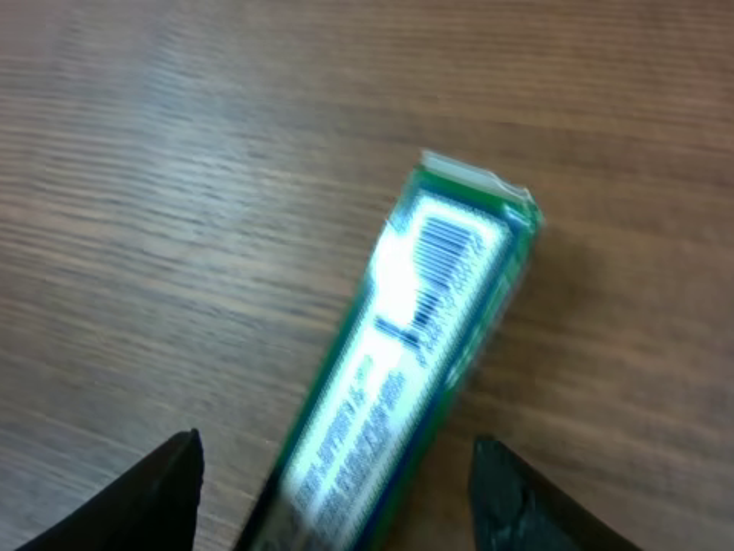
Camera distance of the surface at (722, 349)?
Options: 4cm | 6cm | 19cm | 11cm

11cm

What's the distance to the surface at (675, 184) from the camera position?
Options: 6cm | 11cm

11cm

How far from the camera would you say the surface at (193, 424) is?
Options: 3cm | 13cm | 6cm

13cm

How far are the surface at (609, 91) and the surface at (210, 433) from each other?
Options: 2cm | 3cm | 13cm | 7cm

13cm

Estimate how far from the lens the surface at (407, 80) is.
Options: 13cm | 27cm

13cm

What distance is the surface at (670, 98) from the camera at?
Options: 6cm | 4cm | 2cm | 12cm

12cm

